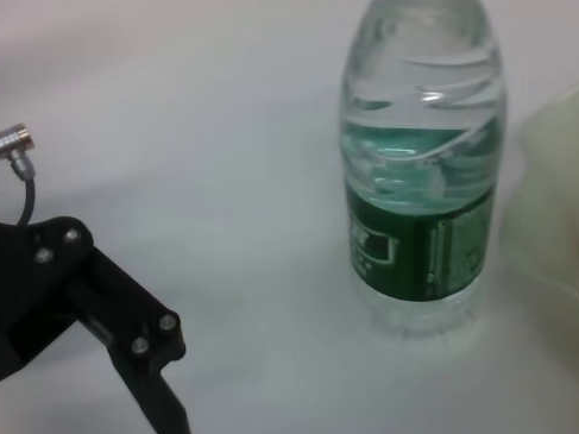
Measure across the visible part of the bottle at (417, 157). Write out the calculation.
Physical span ≈ 5.5 cm
Edge pixels: (343, 157), (499, 157)
Apparent span = 499 - 343 = 156 px
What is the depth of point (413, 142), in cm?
23.7
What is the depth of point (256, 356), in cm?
32.1
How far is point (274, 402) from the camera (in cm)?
30.7
